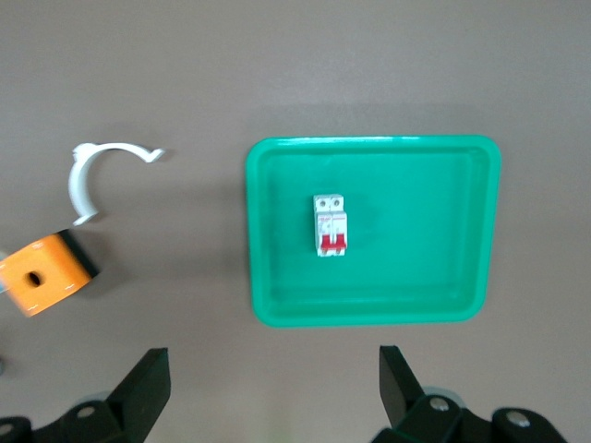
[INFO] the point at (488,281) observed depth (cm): 52.9
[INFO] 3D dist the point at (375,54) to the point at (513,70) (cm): 18.3
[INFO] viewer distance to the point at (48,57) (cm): 44.1
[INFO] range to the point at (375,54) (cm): 45.0
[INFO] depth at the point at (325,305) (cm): 52.3
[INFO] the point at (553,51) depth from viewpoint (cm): 45.4
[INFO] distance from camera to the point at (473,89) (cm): 46.3
